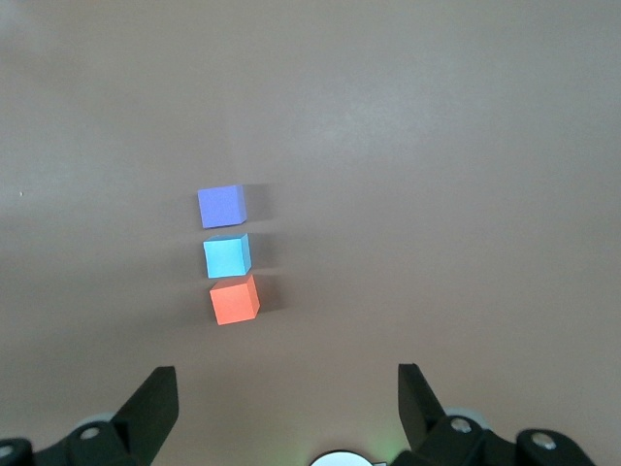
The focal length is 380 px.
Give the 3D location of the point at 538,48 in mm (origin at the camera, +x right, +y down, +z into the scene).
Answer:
(362, -300, 599)

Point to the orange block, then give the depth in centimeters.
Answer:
(234,300), 60.6 centimeters

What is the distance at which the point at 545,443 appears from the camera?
0.093 meters

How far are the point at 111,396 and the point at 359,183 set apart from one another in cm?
60.7

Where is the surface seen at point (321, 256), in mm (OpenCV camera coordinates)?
(15, 39, 657)

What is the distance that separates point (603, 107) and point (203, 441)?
924mm

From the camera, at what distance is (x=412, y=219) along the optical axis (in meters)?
0.646

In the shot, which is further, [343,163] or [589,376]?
[589,376]

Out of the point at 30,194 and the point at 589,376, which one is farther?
the point at 589,376

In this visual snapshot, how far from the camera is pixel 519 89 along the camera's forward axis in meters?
0.609

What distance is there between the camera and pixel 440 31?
59.6 centimetres

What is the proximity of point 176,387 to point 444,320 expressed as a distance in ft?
1.965

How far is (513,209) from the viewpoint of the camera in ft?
2.104

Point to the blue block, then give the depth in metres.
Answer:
(228, 255), 0.594 metres

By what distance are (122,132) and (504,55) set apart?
0.638 meters

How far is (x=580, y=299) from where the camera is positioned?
667mm

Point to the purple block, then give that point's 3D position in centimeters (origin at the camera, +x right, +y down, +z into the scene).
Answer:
(221, 206), at (-14.2, -4.4, 58.5)

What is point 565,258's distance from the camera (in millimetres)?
655

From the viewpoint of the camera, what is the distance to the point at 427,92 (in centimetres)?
61.1

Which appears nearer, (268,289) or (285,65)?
(285,65)
